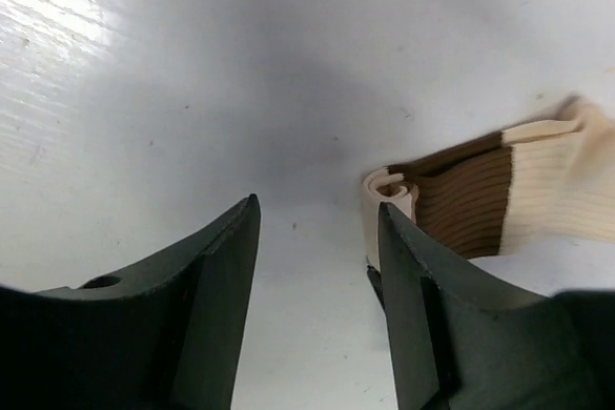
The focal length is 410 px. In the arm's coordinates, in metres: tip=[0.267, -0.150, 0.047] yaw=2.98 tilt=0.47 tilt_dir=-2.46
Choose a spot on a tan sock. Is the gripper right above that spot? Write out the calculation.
Tan sock: at (578, 176)
Where the gripper would land: (291, 152)
Gap right in the picture ≈ 0.177 m
Gap up in the picture ≈ -0.044 m
Picture right, in the arm's axes = (cos(yaw), sin(yaw)) = (cos(2.98), sin(2.98)) = (-0.987, 0.161)
Picture up, in the arm's axes = (-sin(yaw), cos(yaw)) = (-0.161, -0.987)
Move = gap right × picture right + gap up × picture up = 0.177 × (-0.987, 0.161) + (-0.044) × (-0.161, -0.987) = (-0.168, 0.072) m
Goal = tip + move = (0.267, -0.150) + (-0.168, 0.072) = (0.099, -0.078) m
Distance to move = √((-0.168)² + 0.072²) = 0.183 m
Lined up (within 0.02 m)? 0.183 ≥ 0.02, so no
